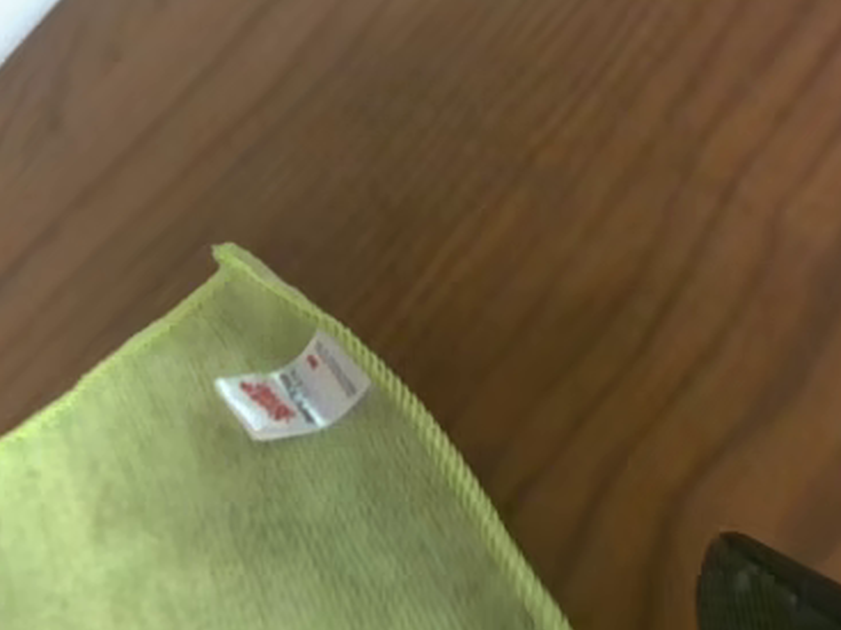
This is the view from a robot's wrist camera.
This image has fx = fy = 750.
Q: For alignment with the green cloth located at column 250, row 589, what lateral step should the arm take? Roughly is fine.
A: 2cm left
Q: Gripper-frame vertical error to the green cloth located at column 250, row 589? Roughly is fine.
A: 6cm down
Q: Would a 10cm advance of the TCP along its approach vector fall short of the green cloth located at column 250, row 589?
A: no
